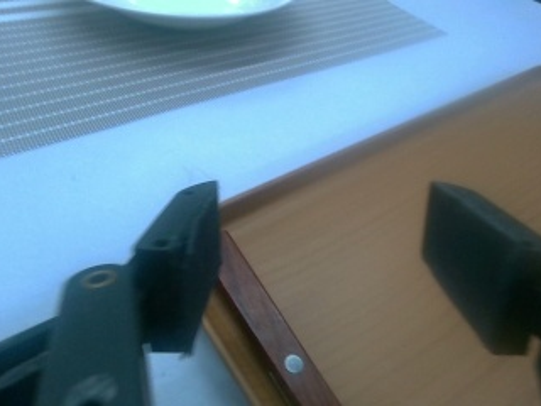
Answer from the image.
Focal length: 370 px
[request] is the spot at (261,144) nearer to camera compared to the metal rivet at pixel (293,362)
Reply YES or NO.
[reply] NO.
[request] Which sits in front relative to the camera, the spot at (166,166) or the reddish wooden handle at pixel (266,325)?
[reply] reddish wooden handle at pixel (266,325)
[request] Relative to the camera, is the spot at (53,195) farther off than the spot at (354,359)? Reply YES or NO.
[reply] YES.
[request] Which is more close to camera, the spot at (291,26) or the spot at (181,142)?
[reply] spot at (181,142)
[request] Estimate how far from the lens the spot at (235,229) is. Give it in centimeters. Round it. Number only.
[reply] 17
